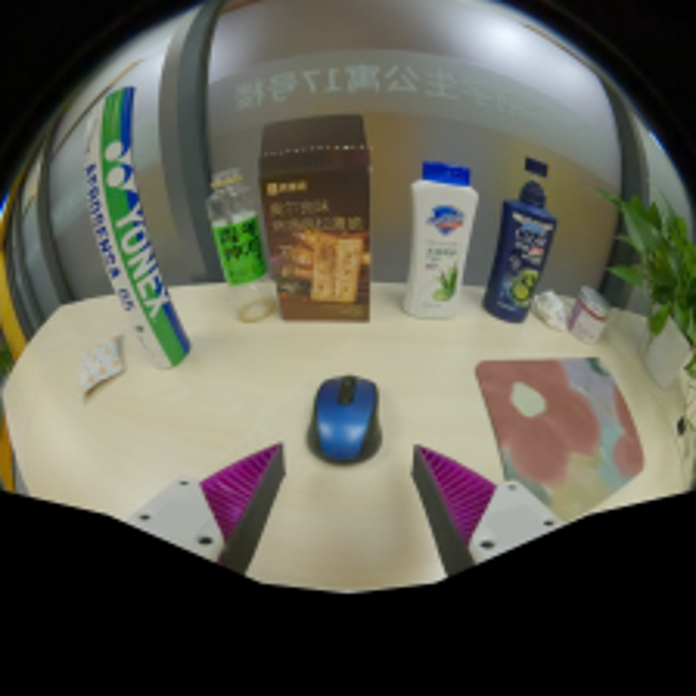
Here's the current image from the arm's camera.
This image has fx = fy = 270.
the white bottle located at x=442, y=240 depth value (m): 0.281
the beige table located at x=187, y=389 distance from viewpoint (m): 0.280
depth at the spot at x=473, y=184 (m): 0.387
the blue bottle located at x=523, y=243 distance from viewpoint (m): 0.268
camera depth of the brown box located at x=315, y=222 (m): 0.268
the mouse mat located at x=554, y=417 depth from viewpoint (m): 0.222
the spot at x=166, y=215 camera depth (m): 0.480
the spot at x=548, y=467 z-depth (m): 0.183
